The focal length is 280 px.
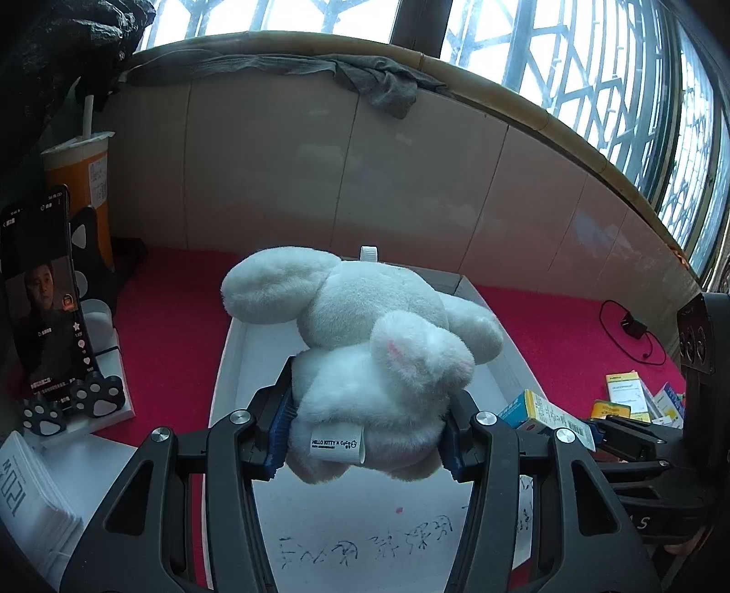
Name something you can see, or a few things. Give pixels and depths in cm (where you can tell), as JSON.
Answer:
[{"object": "white tray", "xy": [228, 356], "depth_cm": 17.6}, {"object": "stand", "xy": [99, 394]}, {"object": "white plush rabbit", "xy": [365, 347], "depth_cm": 8.8}, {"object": "orange cup", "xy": [82, 183]}, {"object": "white pack", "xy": [28, 493]}]

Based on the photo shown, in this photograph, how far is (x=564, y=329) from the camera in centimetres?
38.0

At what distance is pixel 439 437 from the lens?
0.079 m

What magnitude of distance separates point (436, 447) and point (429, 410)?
0.058 ft

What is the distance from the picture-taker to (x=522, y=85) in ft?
1.378

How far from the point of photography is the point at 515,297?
42.4 cm

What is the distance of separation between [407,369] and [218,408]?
0.127 metres

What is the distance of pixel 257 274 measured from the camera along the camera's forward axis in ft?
0.285

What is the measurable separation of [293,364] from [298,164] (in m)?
0.265

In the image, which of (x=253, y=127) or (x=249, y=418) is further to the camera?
(x=253, y=127)

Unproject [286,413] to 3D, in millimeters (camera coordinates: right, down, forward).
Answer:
(-24, 37, 83)

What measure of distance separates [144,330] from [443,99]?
1.326ft

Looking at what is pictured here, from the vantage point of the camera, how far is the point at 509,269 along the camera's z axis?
42.3 centimetres

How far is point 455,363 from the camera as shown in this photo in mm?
72

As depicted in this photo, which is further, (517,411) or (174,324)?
(174,324)

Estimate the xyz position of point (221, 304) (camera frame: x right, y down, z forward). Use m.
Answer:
(-0.143, 0.006, 0.261)

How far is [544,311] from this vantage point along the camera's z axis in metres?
0.410

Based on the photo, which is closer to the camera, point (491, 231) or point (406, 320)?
point (406, 320)
